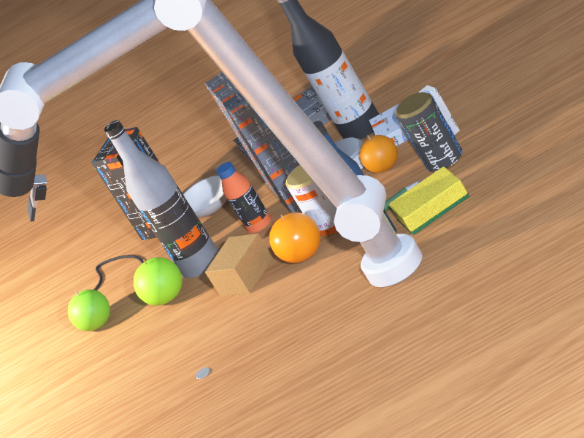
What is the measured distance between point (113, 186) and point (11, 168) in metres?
0.52

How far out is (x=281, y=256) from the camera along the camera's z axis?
4.11m

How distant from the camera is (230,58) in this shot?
3.76m

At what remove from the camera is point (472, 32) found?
14.722ft

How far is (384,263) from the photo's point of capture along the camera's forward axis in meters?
3.93

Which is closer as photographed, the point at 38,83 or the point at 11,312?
the point at 38,83

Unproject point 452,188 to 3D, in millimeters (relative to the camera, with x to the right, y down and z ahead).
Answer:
(254, -48, 4023)

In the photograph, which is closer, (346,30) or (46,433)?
(46,433)

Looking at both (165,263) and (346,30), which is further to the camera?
(346,30)

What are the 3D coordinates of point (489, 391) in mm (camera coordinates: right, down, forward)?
(279, 244, 3585)

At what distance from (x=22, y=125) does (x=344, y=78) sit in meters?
0.71

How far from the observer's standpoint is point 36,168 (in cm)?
492.8

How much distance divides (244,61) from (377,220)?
1.079ft

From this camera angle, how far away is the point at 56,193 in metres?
4.80

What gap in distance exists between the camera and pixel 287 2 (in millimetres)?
4263

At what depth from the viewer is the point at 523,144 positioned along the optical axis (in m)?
4.09

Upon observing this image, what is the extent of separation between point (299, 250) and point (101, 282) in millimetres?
475
